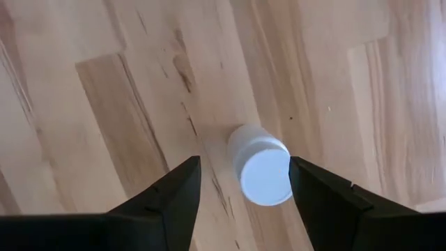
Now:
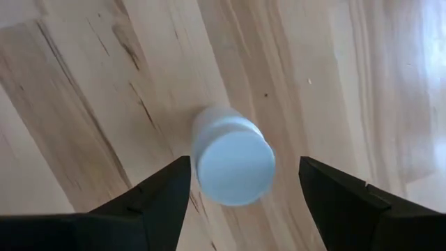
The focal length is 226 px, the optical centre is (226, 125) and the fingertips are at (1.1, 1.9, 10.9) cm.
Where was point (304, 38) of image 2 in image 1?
[326, 71]
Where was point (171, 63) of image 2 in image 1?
[216, 88]
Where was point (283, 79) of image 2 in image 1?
[306, 105]
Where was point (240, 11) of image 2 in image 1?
[274, 48]
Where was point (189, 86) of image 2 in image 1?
[229, 108]
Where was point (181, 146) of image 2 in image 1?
[218, 156]
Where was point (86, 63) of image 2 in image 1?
[150, 85]
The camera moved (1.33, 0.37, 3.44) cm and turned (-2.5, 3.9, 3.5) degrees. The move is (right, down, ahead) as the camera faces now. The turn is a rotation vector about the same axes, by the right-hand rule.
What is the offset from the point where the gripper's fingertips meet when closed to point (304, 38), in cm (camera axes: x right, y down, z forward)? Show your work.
Match in image 1: (326, 71)
Lens distortion: small
Corrected for the turn = (326, 71) rotated by (2.5, -3.9, -3.5) degrees = (305, 57)
Parallax in y = 57 - 38 = 19 px
Pixels from centre = 57 - 125 = -68 px
Depth = (focal length * move down - pixels from centre * move ahead) / parallax = (226 * 0.37 - (-68) * 3.44) / 19 = (83.62 - (-233.92)) / 19 = 317.54 / 19 = 16.7 cm
Right of the camera = (x - centre x) * depth / focal length = (304 - 226) * 16.7 / 226 = 5.8 cm
Down from the camera = (y - centre y) * depth / focal length = (38 - 125) * 16.7 / 226 = -6.4 cm
Offset = (right, down, depth) - fingertips = (5.8, -6.4, 16.7) - (1.1, 1.9, 10.9) = (4.7, -8.3, 5.8) cm
Would the fingertips close on that exact spot? no
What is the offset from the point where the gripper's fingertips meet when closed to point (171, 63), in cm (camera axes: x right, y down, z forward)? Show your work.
Match in image 1: (216, 88)
Lens distortion: small
Corrected for the turn = (216, 88) rotated by (2.5, -3.9, -3.5) degrees = (198, 79)
Parallax in x = 198 - 171 = 27 px
Pixels from centre = 198 - 226 = -28 px
Depth = (focal length * move right - pixels from centre * move ahead) / parallax = (226 * 1.33 - (-28) * 3.44) / 27 = (300.58 - (-96.32)) / 27 = 396.9 / 27 = 14.7 cm
Right of the camera = (x - centre x) * depth / focal length = (171 - 226) * 14.7 / 226 = -3.6 cm
Down from the camera = (y - centre y) * depth / focal length = (63 - 125) * 14.7 / 226 = -4.0 cm
Offset = (right, down, depth) - fingertips = (-3.6, -4.0, 14.7) - (1.1, 1.9, 10.9) = (-4.7, -5.9, 3.8) cm
Would the fingertips close on that exact spot? no
